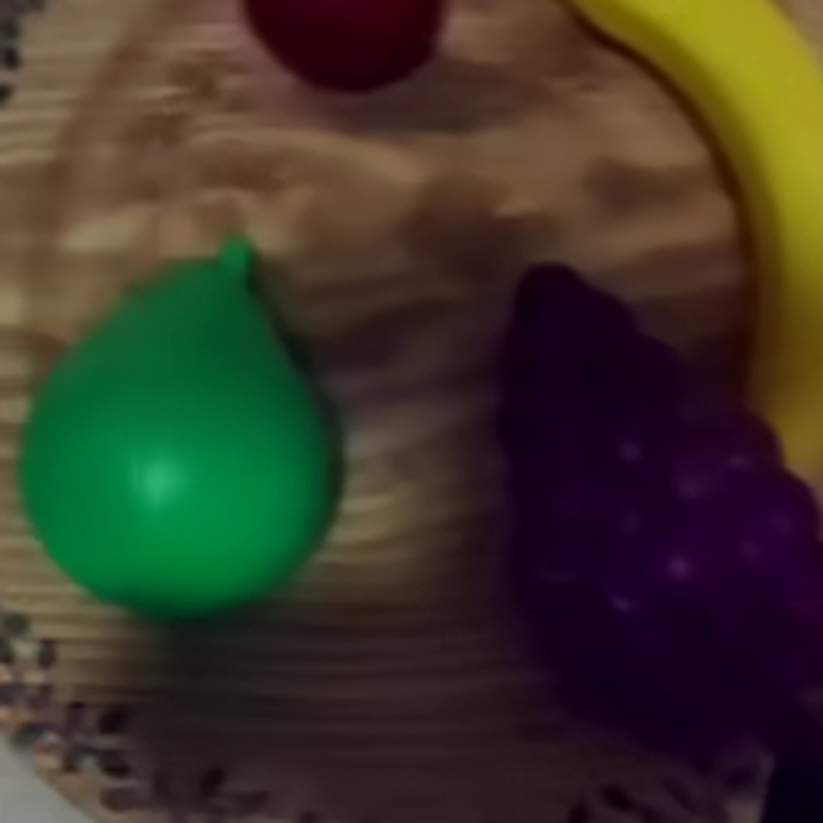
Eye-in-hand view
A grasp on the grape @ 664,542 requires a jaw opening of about 6.1 centimeters.
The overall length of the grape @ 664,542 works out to 11.1 centimeters.
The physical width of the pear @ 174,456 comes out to 6.3 centimeters.
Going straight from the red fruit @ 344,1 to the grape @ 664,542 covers 13.7 centimeters.
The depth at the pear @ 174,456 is 23.1 centimeters.
